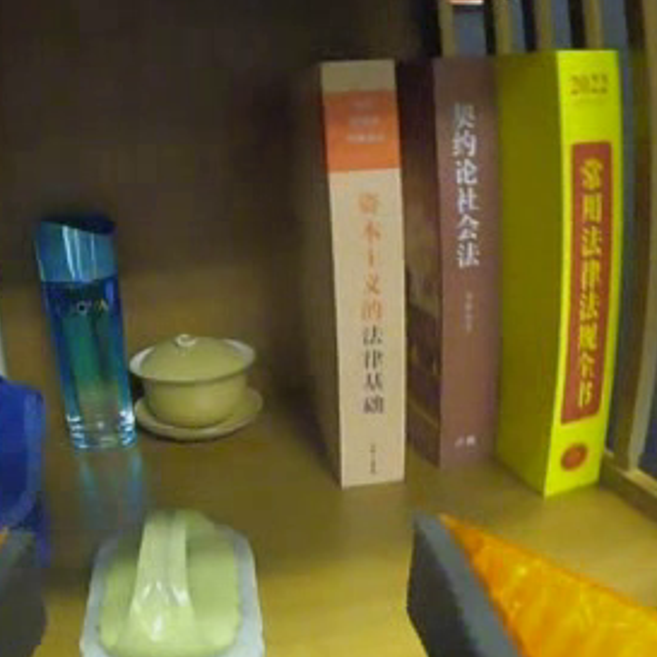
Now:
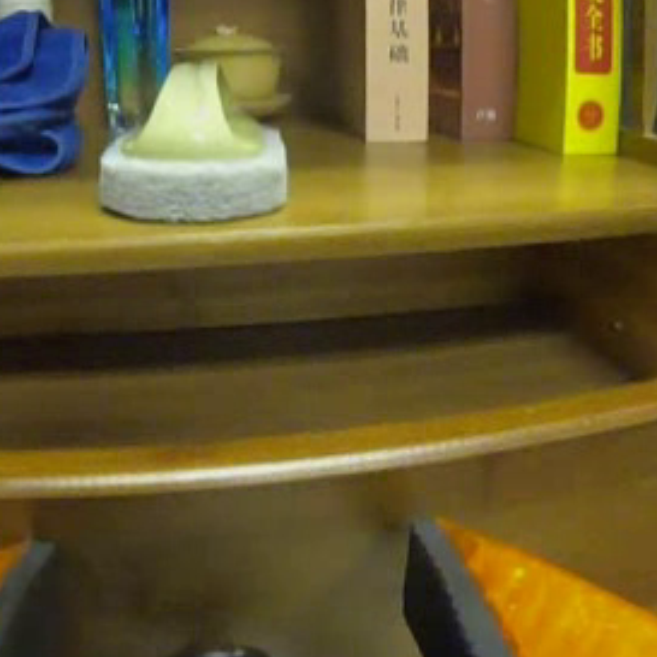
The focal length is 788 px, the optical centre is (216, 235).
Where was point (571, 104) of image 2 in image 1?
[555, 447]
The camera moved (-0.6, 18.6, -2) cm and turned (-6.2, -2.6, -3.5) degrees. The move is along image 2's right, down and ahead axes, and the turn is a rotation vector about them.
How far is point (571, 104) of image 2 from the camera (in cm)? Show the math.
Match in image 1: (555, 447)
Lens distortion: too large to triangulate
Depth ≈ 40.0 cm
